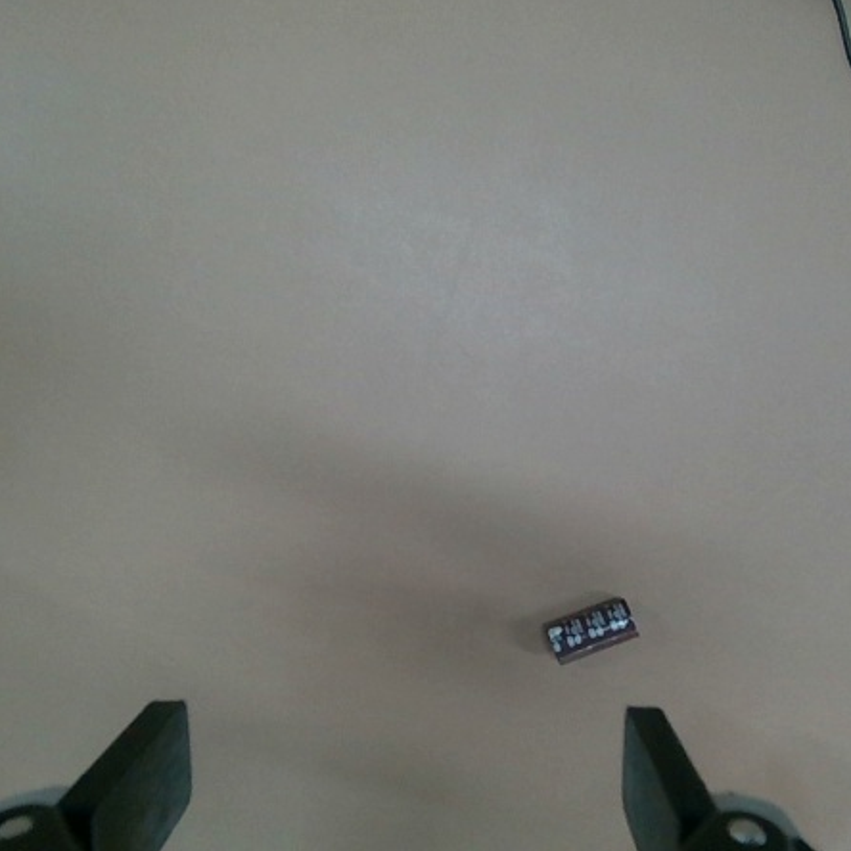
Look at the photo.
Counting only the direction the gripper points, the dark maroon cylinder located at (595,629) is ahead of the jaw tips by 14in.
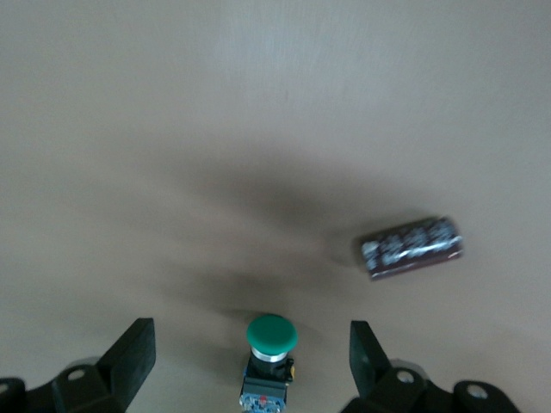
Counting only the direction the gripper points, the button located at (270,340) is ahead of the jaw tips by 3in.
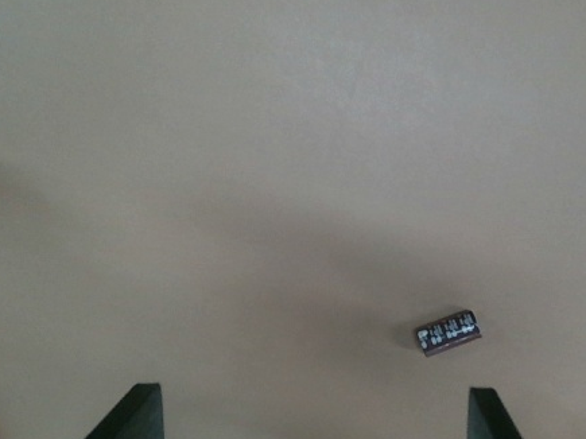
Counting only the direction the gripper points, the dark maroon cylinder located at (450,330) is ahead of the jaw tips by 14in.
